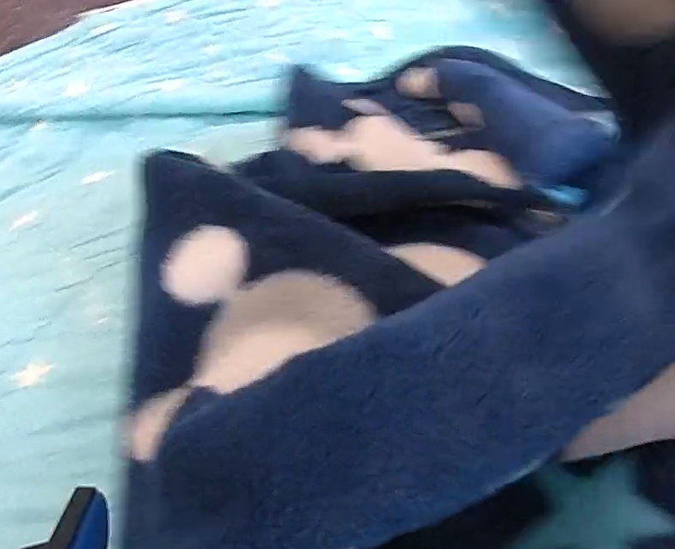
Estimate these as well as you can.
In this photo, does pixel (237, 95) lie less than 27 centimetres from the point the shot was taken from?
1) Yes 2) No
2
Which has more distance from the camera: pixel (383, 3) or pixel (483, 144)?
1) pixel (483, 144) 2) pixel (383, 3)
2
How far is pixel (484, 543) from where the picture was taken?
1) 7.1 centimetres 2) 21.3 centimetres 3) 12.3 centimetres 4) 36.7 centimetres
3
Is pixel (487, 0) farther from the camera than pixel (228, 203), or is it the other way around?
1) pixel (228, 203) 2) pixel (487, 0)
2
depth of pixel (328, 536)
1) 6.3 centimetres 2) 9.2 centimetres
2
